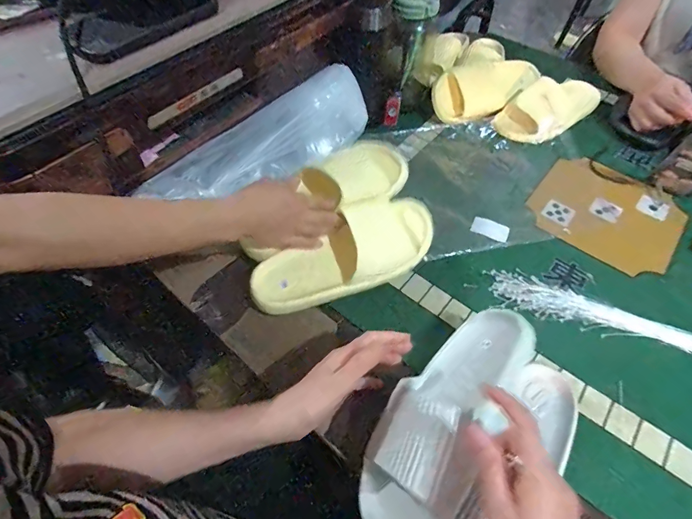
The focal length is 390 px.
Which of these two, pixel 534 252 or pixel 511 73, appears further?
pixel 511 73

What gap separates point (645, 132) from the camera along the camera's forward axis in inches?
30.78

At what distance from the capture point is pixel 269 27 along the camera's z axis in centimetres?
51.0

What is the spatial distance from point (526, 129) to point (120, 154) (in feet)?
2.254

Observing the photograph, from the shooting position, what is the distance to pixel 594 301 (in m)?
0.550

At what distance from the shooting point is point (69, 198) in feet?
1.003

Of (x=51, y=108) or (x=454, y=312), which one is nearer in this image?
(x=51, y=108)

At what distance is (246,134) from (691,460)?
0.665 meters

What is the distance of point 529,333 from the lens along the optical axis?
0.419m

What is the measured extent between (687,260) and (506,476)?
1.821 feet

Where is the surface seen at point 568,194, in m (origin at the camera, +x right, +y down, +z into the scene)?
(0.381, -0.112, 0.690)

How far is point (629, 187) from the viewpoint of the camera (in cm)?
70.3

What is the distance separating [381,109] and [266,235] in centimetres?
42.2

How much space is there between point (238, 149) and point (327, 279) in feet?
0.782

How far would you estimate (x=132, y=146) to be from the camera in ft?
1.450

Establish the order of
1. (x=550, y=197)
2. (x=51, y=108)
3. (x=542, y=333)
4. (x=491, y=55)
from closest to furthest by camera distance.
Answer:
(x=51, y=108) < (x=542, y=333) < (x=550, y=197) < (x=491, y=55)

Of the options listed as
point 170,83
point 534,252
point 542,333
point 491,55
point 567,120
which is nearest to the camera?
point 170,83

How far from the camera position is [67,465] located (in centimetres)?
31.4

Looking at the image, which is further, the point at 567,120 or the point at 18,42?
the point at 567,120

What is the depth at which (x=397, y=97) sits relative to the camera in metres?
0.740

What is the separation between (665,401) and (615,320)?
0.349 feet

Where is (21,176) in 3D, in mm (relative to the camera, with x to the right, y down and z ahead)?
(-322, -83, 374)

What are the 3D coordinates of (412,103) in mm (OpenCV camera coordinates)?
(134, -320, 808)
